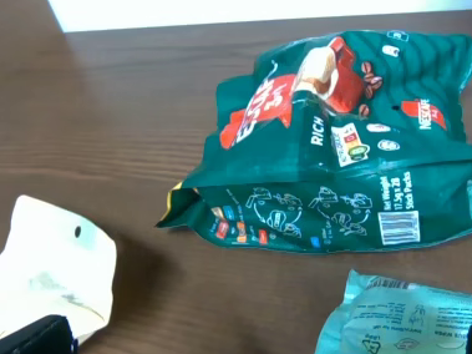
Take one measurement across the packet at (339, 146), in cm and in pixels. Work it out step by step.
True span: about 16.3 cm
Opposite edges: (335, 34), (343, 250)
Apparent span = sqrt((343 - 335)^2 + (250 - 34)^2) = 216 px
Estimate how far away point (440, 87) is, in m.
0.33
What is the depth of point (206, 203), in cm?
28.0
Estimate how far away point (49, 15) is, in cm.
65.6
